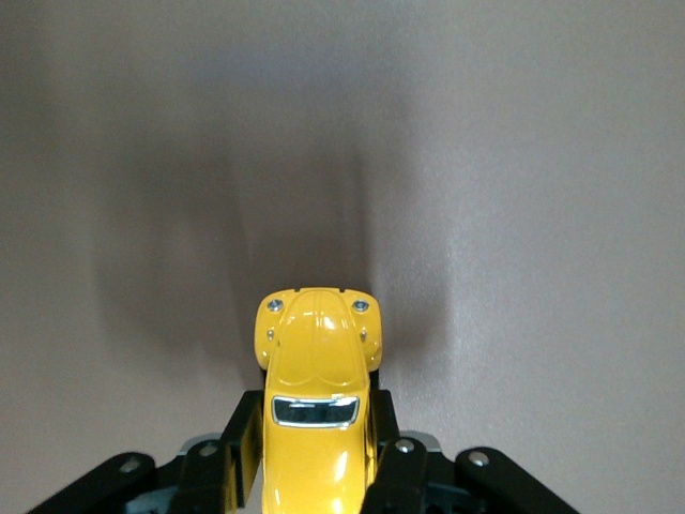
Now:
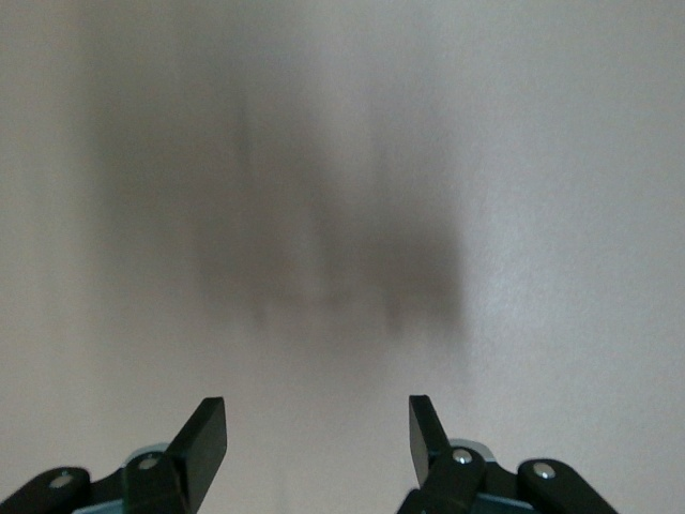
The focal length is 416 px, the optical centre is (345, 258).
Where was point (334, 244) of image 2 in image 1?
out of view
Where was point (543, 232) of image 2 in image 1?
out of view
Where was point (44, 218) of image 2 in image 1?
out of view
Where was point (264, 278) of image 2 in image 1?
out of view
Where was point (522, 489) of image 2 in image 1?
on the gripper
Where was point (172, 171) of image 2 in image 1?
out of view
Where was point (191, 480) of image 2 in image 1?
on the gripper
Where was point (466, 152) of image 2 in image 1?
out of view
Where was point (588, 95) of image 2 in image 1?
out of view
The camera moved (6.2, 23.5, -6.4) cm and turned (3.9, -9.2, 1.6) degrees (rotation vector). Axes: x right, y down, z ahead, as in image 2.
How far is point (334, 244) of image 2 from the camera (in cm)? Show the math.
In image 1: out of view, so can't triangulate
Depth by eye ≈ 22.8 cm
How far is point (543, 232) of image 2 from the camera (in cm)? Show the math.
In image 1: out of view, so can't triangulate
Depth by eye ≈ 20.8 cm
